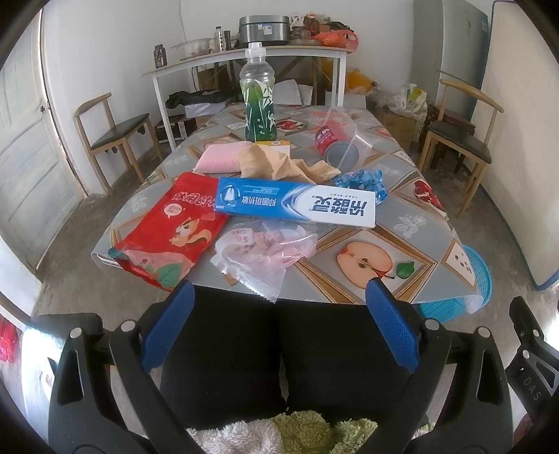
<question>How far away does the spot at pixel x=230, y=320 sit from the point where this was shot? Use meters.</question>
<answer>About 0.225 m.</answer>
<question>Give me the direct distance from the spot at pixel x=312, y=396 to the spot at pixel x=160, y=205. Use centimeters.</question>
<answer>Just about 34.4 cm.</answer>
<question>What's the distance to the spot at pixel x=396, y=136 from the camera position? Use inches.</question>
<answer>57.1 in from the camera.</answer>
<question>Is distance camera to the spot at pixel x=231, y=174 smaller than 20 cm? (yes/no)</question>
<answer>No.</answer>
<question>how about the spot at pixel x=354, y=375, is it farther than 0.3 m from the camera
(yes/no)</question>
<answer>No.</answer>
